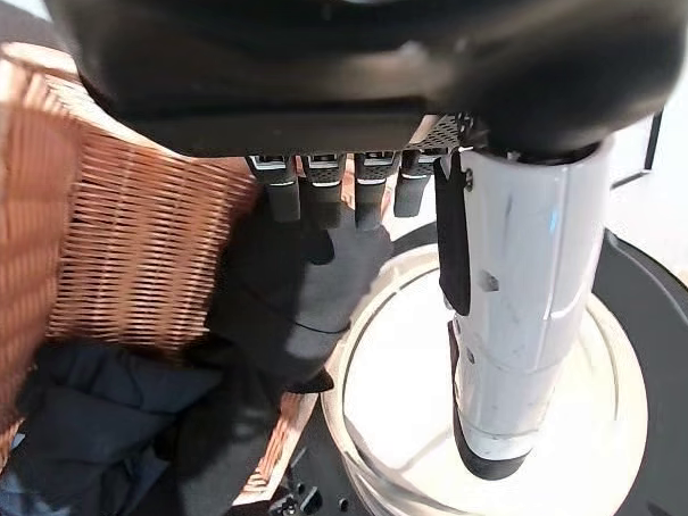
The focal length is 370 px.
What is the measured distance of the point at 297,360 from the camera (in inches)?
10.18

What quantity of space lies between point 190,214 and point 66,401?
14.1cm

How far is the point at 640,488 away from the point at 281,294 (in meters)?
0.244

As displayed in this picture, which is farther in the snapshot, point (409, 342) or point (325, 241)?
point (409, 342)

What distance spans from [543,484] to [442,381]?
15.4 centimetres

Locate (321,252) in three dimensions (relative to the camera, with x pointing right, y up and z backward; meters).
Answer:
(-0.015, 0.003, -0.240)

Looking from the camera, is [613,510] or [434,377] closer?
[613,510]

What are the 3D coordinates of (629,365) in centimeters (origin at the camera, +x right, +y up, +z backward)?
(18.8, -7.1, -24.2)

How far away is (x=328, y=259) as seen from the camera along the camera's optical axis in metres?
0.240

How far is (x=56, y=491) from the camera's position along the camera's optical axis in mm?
230

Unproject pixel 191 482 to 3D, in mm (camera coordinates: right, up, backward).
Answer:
(-115, -169, -281)

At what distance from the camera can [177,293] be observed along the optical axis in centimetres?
28.7

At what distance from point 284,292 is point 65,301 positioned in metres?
0.152

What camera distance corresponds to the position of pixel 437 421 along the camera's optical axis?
1.230 feet

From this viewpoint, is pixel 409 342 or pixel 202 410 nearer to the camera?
pixel 202 410

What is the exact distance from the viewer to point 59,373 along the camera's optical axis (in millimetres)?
240

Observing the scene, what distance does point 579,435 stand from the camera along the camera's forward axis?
0.782 feet

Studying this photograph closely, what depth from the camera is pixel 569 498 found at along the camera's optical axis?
0.228 m

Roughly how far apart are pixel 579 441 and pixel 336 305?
0.587 ft

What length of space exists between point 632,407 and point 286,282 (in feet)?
0.769

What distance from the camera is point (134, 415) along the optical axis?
252 mm
